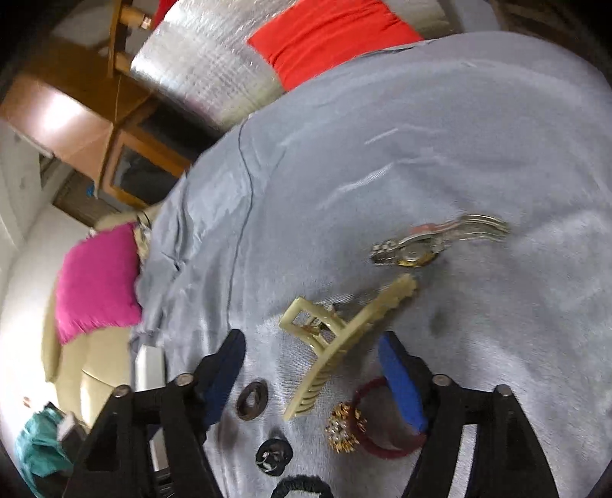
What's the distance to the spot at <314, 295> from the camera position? Roughly 207 millimeters.
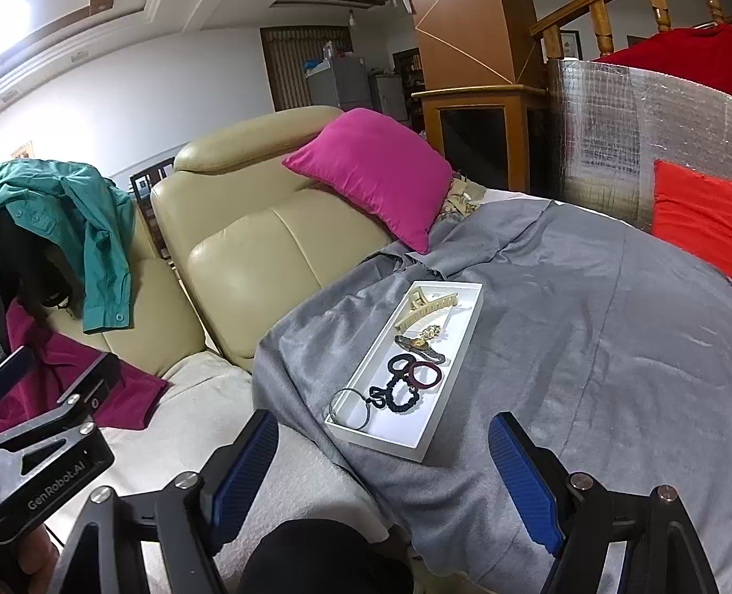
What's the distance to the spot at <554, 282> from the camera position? Roughly 625 millimeters.
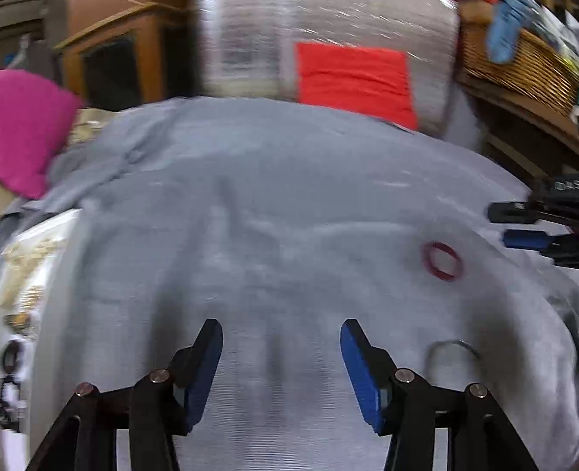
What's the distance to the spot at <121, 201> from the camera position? Roughly 356 millimeters.
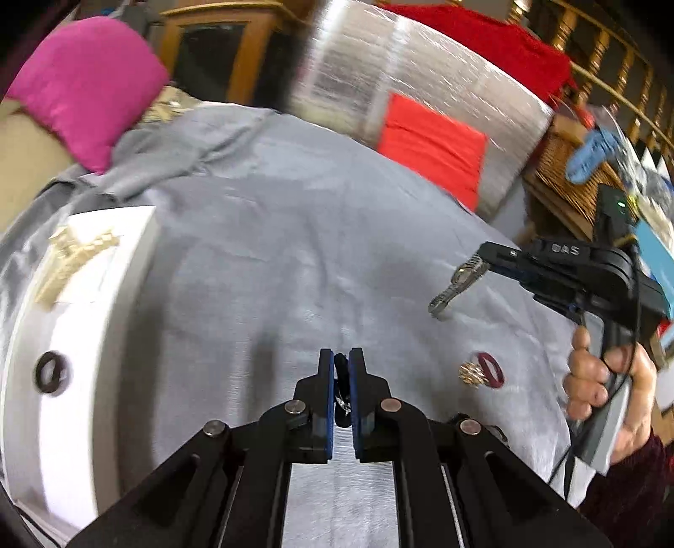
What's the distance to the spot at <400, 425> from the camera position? Roughly 64 millimeters.
